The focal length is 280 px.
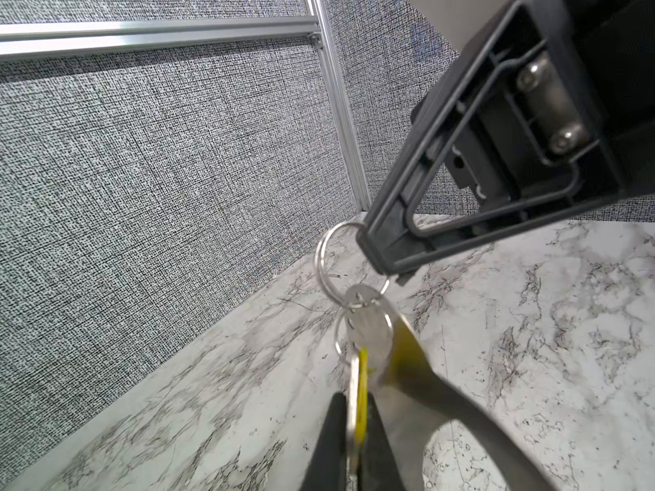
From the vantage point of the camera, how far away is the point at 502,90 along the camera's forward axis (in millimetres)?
83

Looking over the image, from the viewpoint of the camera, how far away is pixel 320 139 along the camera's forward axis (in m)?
0.78

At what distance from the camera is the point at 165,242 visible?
1.810 ft

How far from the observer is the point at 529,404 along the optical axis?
25.6 cm

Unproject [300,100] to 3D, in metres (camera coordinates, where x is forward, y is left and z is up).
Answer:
(0.724, 0.065, 0.349)

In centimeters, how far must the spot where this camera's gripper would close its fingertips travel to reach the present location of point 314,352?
33.7

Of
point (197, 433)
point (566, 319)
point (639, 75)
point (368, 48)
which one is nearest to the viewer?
point (639, 75)

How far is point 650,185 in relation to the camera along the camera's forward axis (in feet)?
0.24

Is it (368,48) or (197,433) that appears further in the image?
(368,48)

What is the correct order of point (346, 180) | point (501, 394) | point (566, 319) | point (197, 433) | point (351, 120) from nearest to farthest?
1. point (501, 394)
2. point (566, 319)
3. point (197, 433)
4. point (351, 120)
5. point (346, 180)

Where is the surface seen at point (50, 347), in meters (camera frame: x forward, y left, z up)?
(0.458, 0.424, -0.148)

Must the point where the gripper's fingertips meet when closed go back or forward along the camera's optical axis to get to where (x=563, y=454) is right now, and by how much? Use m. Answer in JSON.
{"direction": "forward", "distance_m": 0.122}

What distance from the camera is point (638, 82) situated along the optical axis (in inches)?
2.87

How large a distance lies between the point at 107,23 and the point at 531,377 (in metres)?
0.72

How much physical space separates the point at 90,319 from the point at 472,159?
0.61 metres

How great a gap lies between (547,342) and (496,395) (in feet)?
0.32

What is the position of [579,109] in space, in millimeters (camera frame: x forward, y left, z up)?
(77, -75, 38)

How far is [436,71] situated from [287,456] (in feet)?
2.29

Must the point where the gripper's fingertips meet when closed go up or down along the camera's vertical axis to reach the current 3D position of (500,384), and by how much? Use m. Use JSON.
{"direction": "down", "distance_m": 0.089}

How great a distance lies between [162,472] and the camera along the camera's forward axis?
13.23 inches

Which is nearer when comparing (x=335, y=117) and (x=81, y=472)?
(x=81, y=472)

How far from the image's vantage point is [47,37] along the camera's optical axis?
41.4 cm

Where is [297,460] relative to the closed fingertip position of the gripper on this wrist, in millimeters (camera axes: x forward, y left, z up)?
(199, 38, -162)

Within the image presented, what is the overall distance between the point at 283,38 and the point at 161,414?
0.74 meters

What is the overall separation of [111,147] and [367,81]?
0.57 meters

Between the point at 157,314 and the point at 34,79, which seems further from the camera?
the point at 157,314

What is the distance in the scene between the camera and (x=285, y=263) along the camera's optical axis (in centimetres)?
72.8
